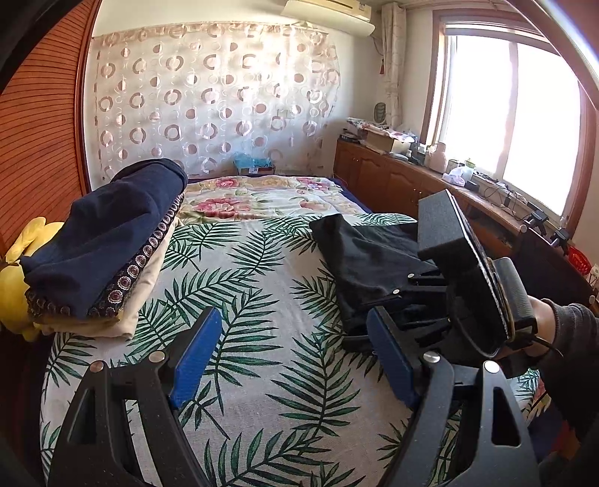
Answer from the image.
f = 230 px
What's the depth of the floral blanket at <254, 194> in this frame?
(A) 78.7 centimetres (B) 120.1 centimetres

(B)

the surface at <250, 209> vs the black garment at <367, 259>, which is further away
(A) the surface at <250, 209> (B) the black garment at <367, 259>

(A)

Distance of the palm-leaf sheet at <262, 292> from the lens?
(A) 26.4 centimetres (B) 75.9 centimetres (C) 53.4 centimetres (D) 37.5 centimetres

(A)

If I'm looking through this camera, how far away is the surface at <231, 432>?
(A) 6.6 centimetres (B) 13.2 centimetres (C) 3.3 centimetres

(B)

Could you estimate how far the surface at <298, 417> is from the camera?
(A) 30.2 centimetres (B) 15.1 centimetres

(B)

Let me know the depth of the surface at <290, 214>.
(A) 104.8 centimetres (B) 217.3 centimetres (C) 50.5 centimetres (D) 450.7 centimetres

(A)

How long would a straight line from the black garment at <367, 259> to the palm-leaf sheet at <262, 292> be?
(A) 36.1 centimetres (B) 15.7 centimetres (C) 23.8 centimetres

(B)

